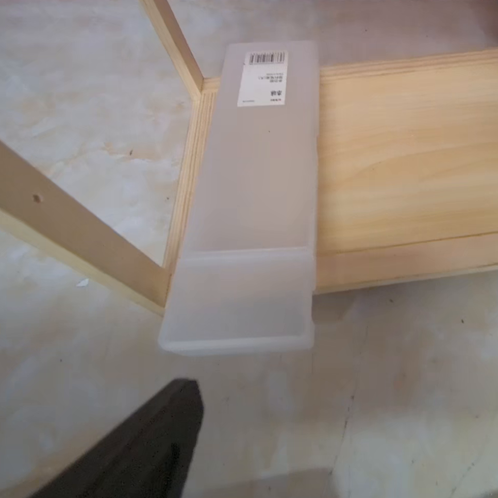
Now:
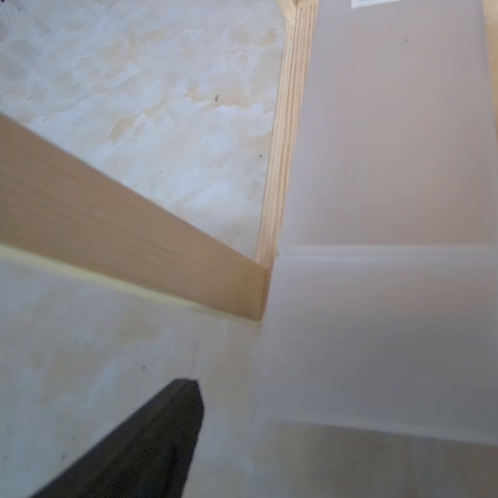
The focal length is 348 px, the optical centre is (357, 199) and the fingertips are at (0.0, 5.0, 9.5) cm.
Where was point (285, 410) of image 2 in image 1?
[181, 340]
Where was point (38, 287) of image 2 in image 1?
out of view
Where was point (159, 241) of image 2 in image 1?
[106, 243]
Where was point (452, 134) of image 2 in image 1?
[290, 188]
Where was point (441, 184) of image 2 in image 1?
[281, 215]
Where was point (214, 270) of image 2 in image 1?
[137, 267]
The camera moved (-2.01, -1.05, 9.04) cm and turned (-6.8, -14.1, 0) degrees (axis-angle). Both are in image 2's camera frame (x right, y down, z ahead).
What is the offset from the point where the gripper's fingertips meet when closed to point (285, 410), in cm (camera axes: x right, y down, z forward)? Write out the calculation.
Match in image 1: (181, 340)
Lens distortion: small
Without the rotation = (181, 340) rotated by (6.8, 14.1, 0) degrees = (283, 284)
Parallax in y = 284 - 410 = -126 px
Pixels from centre = 284 - 199 = 85 px
Depth = (focal length * move down - pixels from centre * move ahead) / parallax = (348 * (-1.05) - 85 * 9.04) / (-126) = (-365.4 - 768.4) / (-126) = -1133.8 / (-126) = 9.0 cm
Right of the camera ~ -1.9 cm
Down from the camera ~ 5.1 cm
From the fingertips = (right, down, depth) - fingertips = (-1.9, 5.1, 9.0) - (0.0, 5.0, 9.5) = (-1.9, 0.1, -0.5) cm
Between the fingers? yes
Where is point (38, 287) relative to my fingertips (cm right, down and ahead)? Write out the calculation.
Match in image 1: out of view, so can't triangulate
Estimated depth ~ 19.4 cm
Right of the camera ~ -17.9 cm
Down from the camera ~ 4.6 cm
From the fingertips = (right, down, depth) - fingertips = (-17.9, 4.6, 19.4) - (0.0, 5.0, 9.5) = (-17.9, -0.4, 9.9) cm
Between the fingers? no
